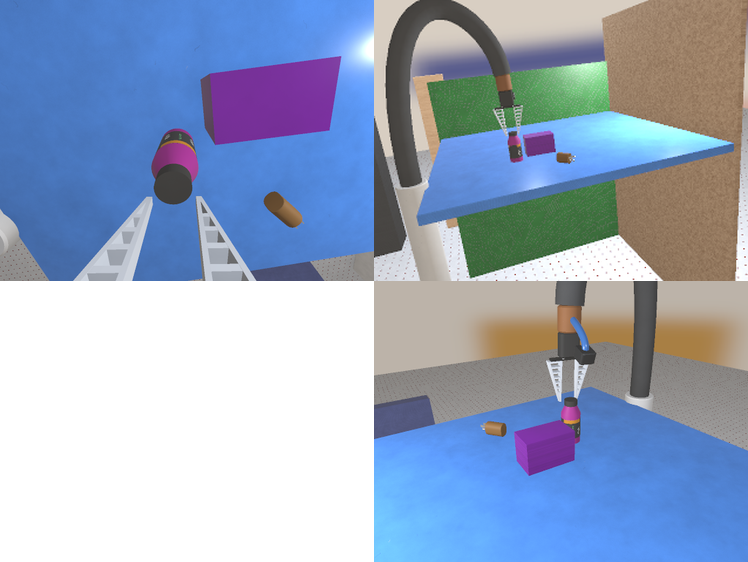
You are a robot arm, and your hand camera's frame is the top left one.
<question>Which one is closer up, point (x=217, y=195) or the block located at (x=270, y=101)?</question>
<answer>the block located at (x=270, y=101)</answer>
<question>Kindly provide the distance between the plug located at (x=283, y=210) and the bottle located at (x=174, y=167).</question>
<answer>7.5 in</answer>
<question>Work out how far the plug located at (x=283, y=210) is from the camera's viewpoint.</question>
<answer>8.7 in</answer>
